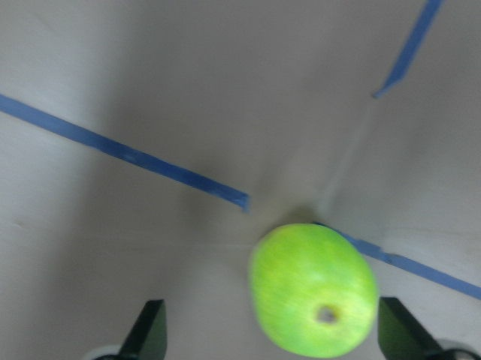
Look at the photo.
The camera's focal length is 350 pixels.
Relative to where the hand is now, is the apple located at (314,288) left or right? right
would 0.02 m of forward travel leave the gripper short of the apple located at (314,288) yes
